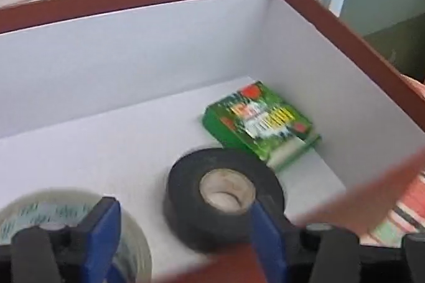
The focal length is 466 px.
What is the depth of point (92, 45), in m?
0.312
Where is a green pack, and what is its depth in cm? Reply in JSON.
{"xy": [262, 127], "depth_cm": 33.4}
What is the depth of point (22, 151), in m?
0.313
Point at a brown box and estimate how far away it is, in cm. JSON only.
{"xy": [84, 8], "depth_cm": 28.8}
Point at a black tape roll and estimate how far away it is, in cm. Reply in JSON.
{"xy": [224, 198], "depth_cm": 28.4}
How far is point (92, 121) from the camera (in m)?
0.344
